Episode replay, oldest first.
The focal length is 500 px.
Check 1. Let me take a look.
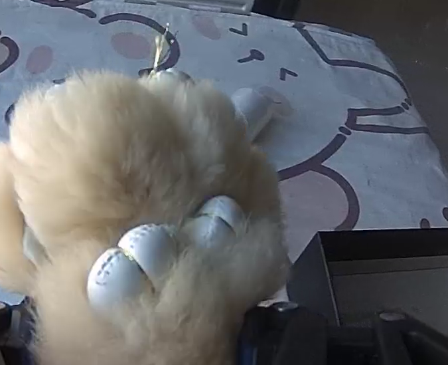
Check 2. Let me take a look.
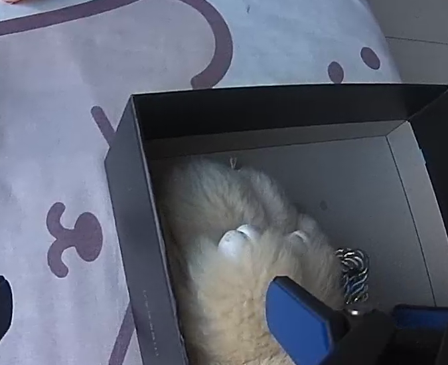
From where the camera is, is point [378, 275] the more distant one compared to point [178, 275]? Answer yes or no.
Yes.
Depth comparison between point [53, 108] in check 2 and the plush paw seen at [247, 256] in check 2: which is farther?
point [53, 108] in check 2
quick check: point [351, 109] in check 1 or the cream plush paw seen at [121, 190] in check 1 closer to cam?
cream plush paw seen at [121, 190] in check 1
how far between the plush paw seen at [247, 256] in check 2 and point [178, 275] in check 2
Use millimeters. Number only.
27
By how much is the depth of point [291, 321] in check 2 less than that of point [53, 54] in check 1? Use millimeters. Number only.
381
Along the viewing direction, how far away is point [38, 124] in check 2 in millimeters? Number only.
243
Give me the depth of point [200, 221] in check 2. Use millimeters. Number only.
197
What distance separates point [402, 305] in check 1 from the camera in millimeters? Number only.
409
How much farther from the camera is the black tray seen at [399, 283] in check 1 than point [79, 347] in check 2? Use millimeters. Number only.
206
